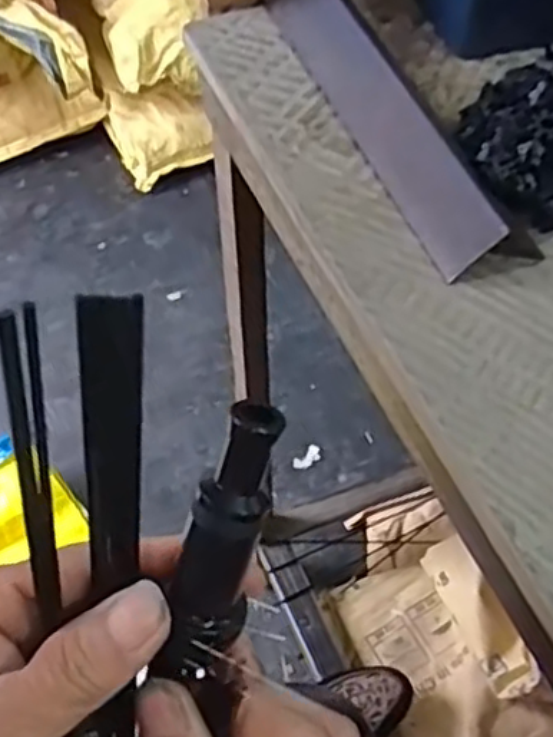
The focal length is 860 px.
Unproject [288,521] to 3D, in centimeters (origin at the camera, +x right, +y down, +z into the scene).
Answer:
(1.5, 19.3, 106.2)

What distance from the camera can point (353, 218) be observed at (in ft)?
1.394

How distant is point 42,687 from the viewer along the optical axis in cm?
20.1

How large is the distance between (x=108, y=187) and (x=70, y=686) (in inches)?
61.46

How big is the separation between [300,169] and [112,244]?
1195 mm

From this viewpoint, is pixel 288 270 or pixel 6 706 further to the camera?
pixel 288 270

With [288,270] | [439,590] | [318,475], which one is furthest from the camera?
[288,270]

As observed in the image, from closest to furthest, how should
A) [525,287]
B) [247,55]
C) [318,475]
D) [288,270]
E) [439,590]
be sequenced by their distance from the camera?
[525,287] < [247,55] < [439,590] < [318,475] < [288,270]

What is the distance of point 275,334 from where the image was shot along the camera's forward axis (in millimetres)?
1463

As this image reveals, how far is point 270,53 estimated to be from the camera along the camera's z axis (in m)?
0.505

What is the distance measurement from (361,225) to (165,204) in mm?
1274

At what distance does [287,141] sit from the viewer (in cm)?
46.0

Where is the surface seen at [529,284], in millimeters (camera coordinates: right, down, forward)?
(117, -38, 400)

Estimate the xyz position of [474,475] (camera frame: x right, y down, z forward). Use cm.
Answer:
(7.8, 4.2, 33.4)

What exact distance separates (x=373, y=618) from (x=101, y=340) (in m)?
0.880

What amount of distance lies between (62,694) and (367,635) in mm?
833

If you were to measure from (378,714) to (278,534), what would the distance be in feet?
0.861

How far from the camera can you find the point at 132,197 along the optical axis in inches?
65.44

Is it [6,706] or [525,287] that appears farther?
[525,287]

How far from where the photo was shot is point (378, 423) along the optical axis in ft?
4.330

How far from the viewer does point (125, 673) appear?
0.209 meters

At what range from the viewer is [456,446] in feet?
1.126
